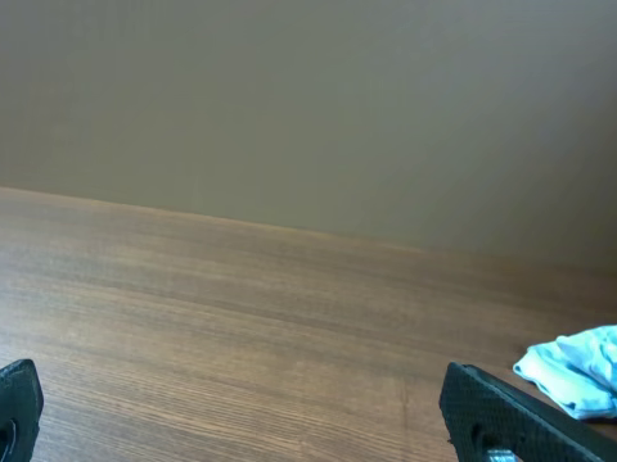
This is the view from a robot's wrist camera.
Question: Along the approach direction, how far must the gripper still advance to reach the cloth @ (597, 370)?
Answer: Measured along the approach axis, the fingertips are short of the cloth @ (597, 370) by 18.4 cm.

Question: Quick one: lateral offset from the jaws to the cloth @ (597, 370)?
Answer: The lateral shift required before the jaws line up with the cloth @ (597, 370) is 27.5 cm right.

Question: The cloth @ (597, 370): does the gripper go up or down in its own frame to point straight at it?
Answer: For pointing at the cloth @ (597, 370), the required vertical shift in the gripper frame is down.

